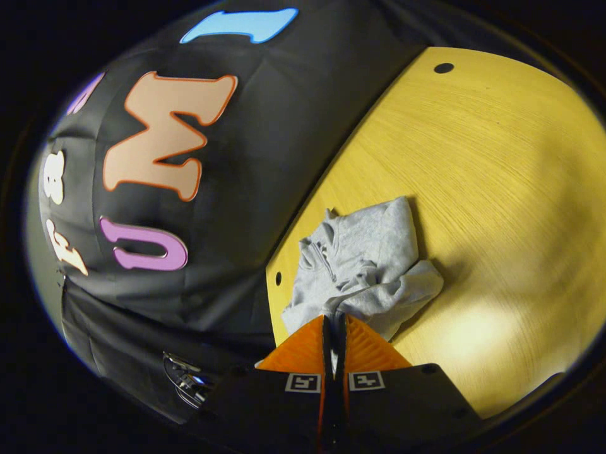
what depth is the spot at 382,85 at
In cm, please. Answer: Roughly 35.6 centimetres.
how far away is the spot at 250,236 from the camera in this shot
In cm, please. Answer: The depth is 61.0 centimetres.
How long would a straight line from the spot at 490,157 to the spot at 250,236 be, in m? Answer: My estimate is 0.620 metres.
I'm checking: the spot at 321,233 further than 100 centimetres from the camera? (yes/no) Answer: no
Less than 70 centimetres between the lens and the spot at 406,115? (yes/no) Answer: yes
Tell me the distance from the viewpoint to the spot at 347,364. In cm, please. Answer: The spot at 347,364 sits about 7.3 centimetres away.
